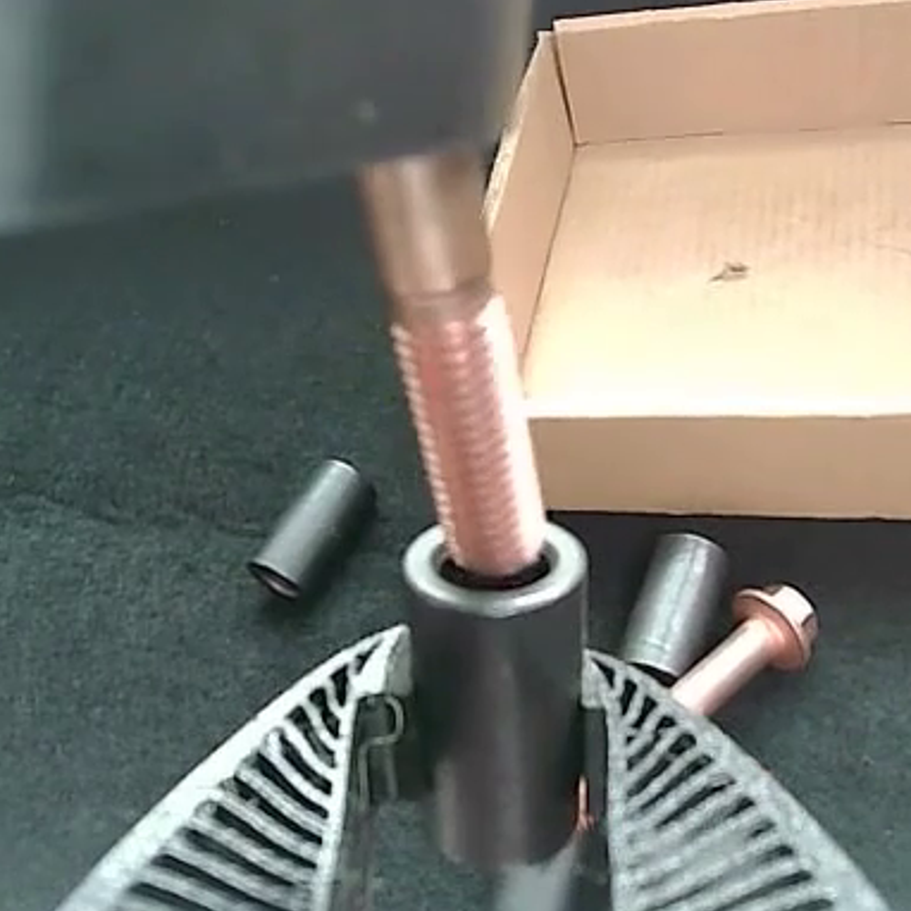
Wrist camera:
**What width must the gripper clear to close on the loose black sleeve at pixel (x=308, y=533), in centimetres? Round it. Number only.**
2

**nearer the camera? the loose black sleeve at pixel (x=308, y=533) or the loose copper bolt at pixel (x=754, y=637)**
loose copper bolt

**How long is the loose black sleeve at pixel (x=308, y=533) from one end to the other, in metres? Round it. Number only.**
0.04

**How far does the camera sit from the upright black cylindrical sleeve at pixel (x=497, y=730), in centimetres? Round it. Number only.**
12

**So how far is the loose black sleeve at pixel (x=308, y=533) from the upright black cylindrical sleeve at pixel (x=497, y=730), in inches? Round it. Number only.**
7

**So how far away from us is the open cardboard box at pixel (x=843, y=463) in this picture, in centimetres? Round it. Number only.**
26

